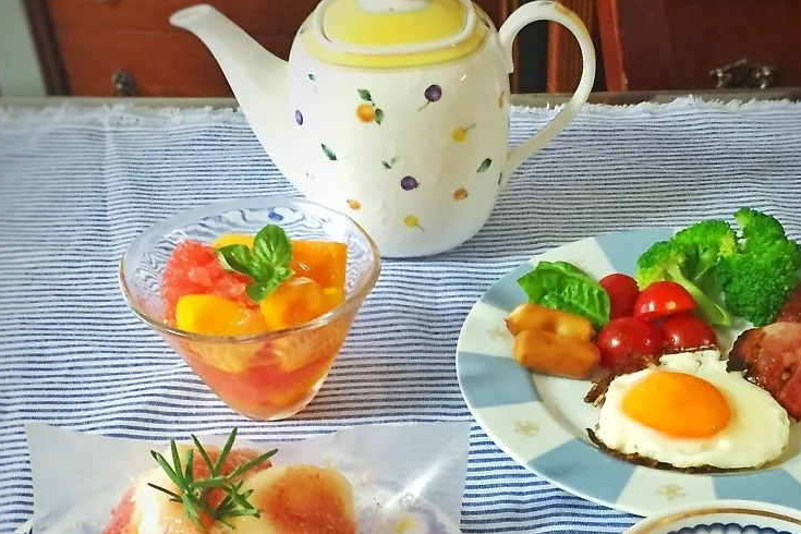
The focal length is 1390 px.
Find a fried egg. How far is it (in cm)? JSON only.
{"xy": [692, 415], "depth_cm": 58.5}
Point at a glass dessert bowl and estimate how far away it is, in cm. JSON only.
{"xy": [254, 295], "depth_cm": 59.7}
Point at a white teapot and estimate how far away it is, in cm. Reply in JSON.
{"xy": [392, 104], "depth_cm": 64.4}
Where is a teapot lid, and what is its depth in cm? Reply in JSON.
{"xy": [393, 21], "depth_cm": 64.8}
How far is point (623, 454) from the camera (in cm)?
58.6
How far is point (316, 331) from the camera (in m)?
0.591
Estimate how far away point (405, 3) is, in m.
0.654
